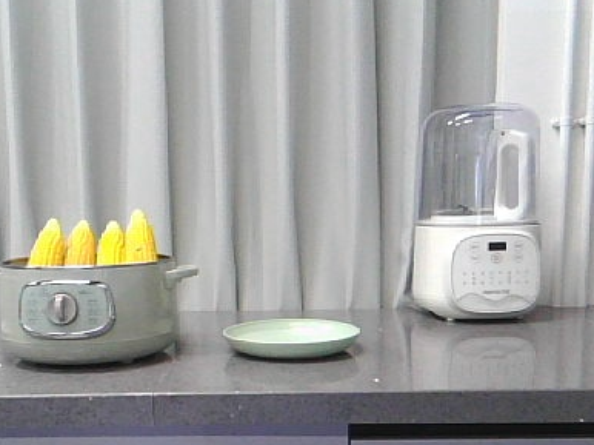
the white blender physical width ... 8 inches
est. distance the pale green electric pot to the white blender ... 28 inches
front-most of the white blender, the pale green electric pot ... the pale green electric pot
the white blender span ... 14 inches
